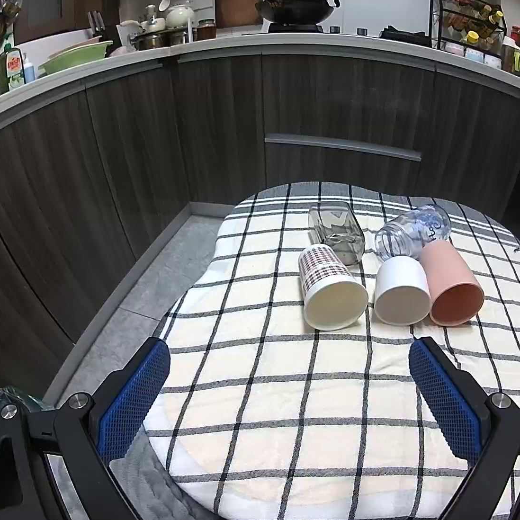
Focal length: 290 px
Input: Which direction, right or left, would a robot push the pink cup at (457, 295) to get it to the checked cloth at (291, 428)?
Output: left
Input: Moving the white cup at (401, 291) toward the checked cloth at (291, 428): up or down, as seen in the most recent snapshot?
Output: down
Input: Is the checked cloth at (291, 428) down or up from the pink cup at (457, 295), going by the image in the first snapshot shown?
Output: down
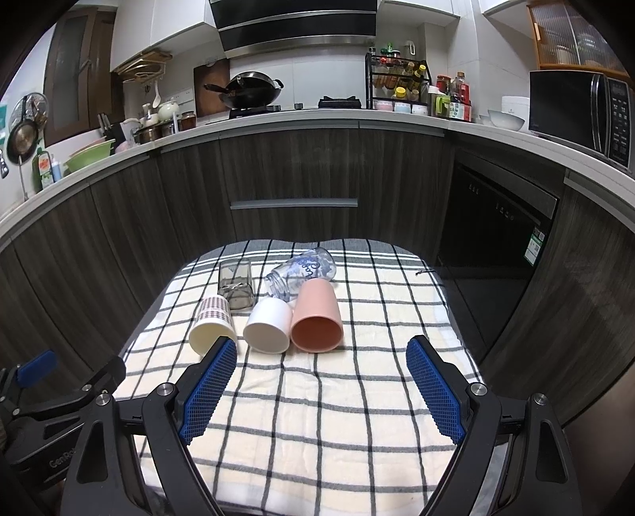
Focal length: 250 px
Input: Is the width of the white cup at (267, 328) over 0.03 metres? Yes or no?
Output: yes
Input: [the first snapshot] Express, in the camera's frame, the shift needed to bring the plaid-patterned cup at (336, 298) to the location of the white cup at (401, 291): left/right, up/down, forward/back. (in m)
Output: right by 0.074 metres / up by 0.006 metres / back by 0.002 metres
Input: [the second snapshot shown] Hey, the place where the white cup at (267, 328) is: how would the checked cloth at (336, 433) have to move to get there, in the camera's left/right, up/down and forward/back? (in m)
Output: left by 0.089 metres / up by 0.115 metres / forward by 0.071 metres
